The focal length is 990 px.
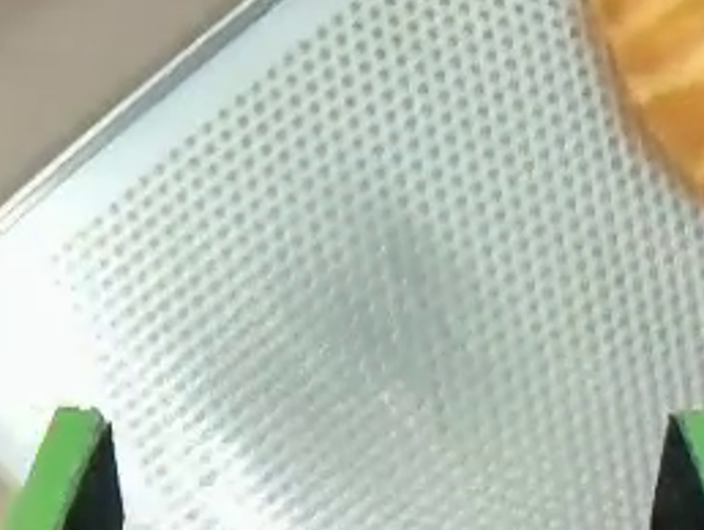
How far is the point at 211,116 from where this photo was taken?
374mm

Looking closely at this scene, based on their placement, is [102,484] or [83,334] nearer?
[102,484]

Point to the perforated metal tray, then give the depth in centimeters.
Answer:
[334,304], 37.6 centimeters

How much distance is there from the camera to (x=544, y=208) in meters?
0.372

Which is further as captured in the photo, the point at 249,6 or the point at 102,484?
the point at 249,6

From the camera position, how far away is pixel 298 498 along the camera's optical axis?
380 mm

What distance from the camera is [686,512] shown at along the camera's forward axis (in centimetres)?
12.1

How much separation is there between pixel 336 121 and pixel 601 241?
0.112 m

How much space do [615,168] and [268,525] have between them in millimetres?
194

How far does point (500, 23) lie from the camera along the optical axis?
1.211 feet

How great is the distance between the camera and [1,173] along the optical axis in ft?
1.243

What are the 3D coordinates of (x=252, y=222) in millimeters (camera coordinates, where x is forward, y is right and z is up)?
(375, -38, 16)

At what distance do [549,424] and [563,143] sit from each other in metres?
0.109

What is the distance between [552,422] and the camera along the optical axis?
0.376 m

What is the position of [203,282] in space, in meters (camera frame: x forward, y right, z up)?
(0.377, -0.057, -0.007)

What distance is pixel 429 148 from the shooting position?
1.221 ft

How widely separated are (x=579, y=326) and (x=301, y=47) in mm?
152
